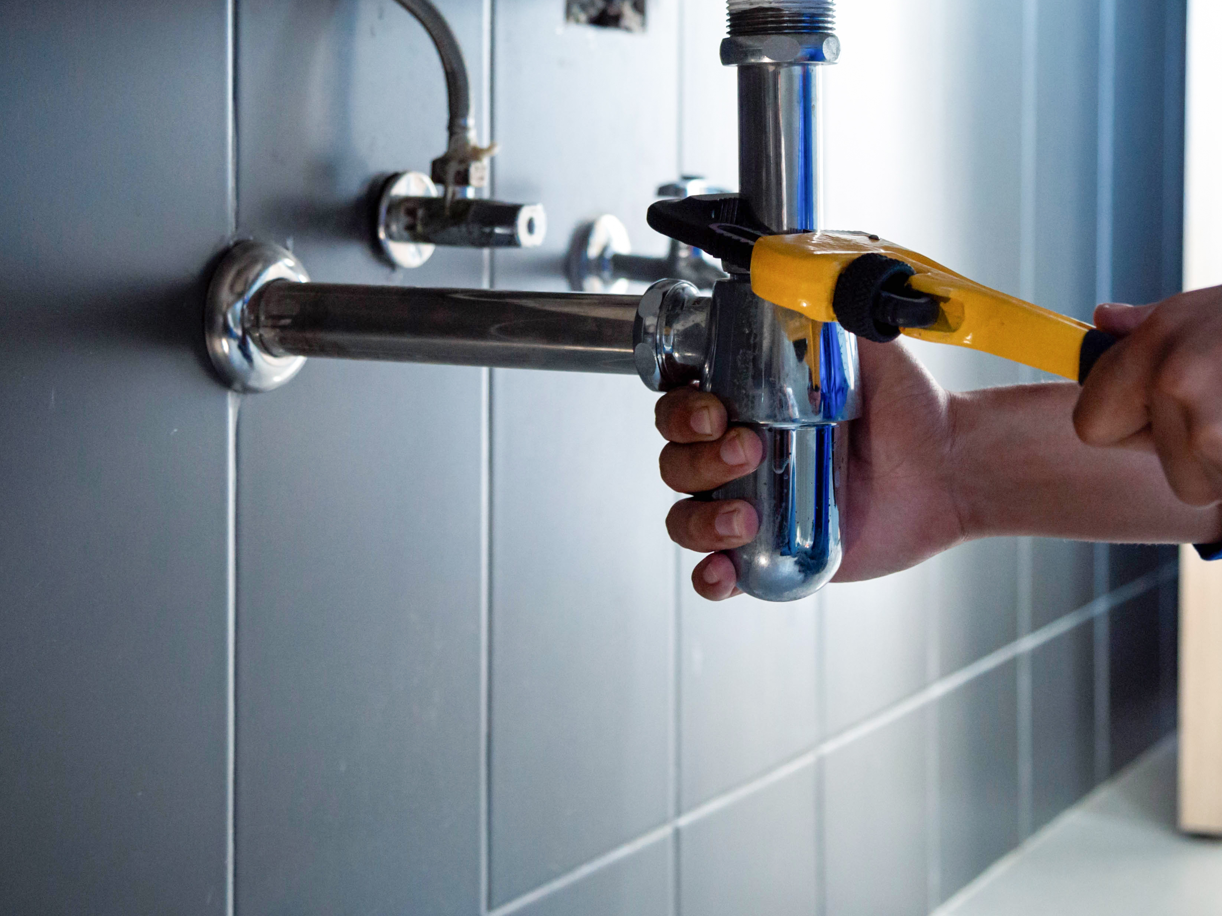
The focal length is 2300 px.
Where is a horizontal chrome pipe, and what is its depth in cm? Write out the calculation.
Pixel: (444, 327)
Edges: (208, 315), (708, 339)
Apparent span = sqrt((708 - 208)**2 + (339 - 315)**2) = 501 px
Physical span ~ 19.0 cm
Depth = focal length * physical span / apparent span = 2300 * 19.0 / 501 = 87.2 cm
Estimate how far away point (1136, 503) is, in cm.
89.0
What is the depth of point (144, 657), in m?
0.892
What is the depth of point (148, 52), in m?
0.884
